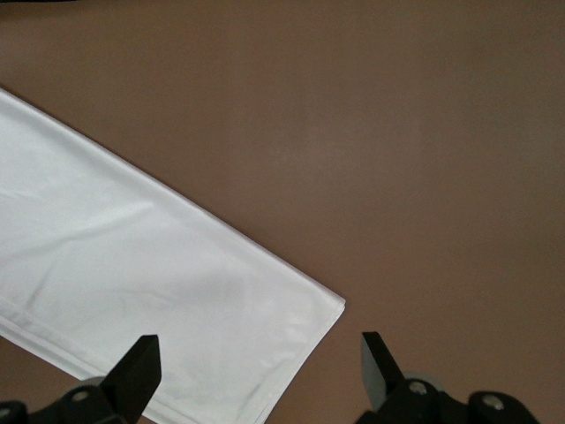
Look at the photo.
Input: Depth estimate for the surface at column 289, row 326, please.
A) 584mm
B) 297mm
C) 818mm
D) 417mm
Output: A
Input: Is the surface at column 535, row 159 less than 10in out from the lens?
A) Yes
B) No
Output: B
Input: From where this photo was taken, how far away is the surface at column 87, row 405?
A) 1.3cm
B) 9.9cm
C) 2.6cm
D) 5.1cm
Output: B
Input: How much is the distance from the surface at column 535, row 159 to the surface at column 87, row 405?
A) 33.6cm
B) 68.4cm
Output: B
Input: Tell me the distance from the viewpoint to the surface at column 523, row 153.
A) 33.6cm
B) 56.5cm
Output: B
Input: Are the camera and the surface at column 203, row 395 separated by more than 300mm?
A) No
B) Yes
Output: B
